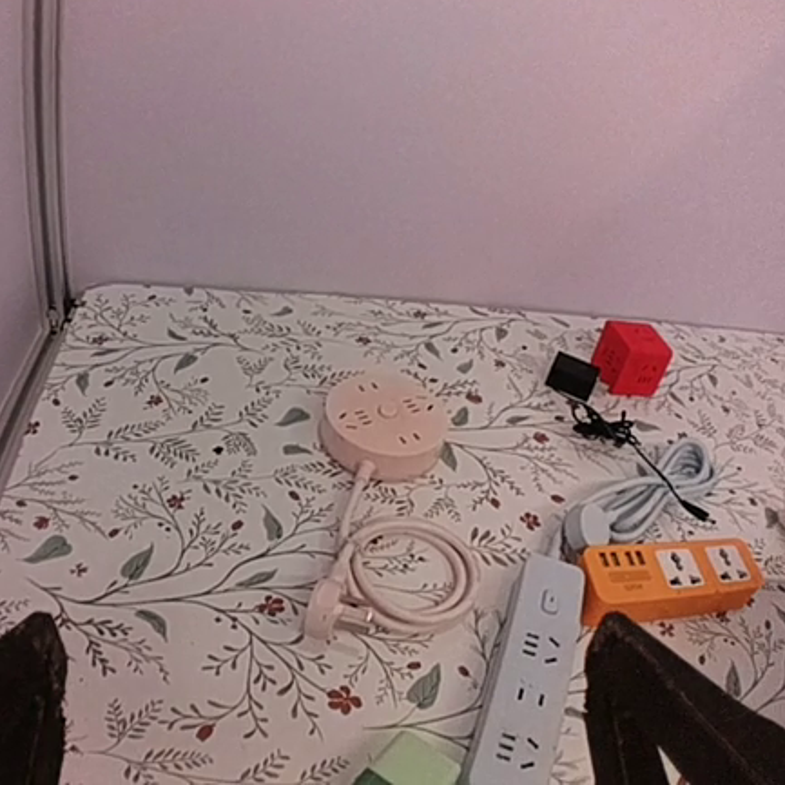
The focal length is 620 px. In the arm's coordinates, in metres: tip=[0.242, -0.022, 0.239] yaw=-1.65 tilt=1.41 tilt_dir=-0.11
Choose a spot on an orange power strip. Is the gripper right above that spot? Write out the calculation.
Orange power strip: at (686, 577)
Going straight down, the gripper lands: below the picture
Gap right in the picture ≈ 0.289 m
Gap up in the picture ≈ 0.161 m
Picture right, in the arm's axes = (cos(yaw), sin(yaw)) = (cos(-1.65), sin(-1.65)) = (-0.079, -0.997)
Picture up, in the arm's axes = (-sin(yaw), cos(yaw)) = (0.997, -0.079)
Move = gap right × picture right + gap up × picture up = 0.289 × (-0.079, -0.997) + 0.161 × (0.997, -0.079) = (0.138, -0.301) m
Target = tip + move = (0.242, -0.022) + (0.138, -0.301) = (0.380, -0.323) m
Distance to move = √(0.138² + (-0.301)²) = 0.331 m
Lined up (within 0.02 m)? 0.331 ≥ 0.02, so no
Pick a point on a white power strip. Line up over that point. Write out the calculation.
White power strip: at (517, 735)
Going straight down, the gripper lands: below the picture
Gap right in the picture ≈ 0.134 m
Gap up in the picture ≈ 0.061 m
Picture right, in the arm's axes = (cos(yaw), sin(yaw)) = (cos(-1.65), sin(-1.65)) = (-0.079, -0.997)
Picture up, in the arm's axes = (-sin(yaw), cos(yaw)) = (0.997, -0.079)
Move = gap right × picture right + gap up × picture up = 0.134 × (-0.079, -0.997) + 0.061 × (0.997, -0.079) = (0.050, -0.138) m
Target = tip + move = (0.242, -0.022) + (0.050, -0.138) = (0.292, -0.160) m
Distance to move = √(0.050² + (-0.138)²) = 0.147 m
Lined up already (within 0.02 m)? 0.147 ≥ 0.02, so no
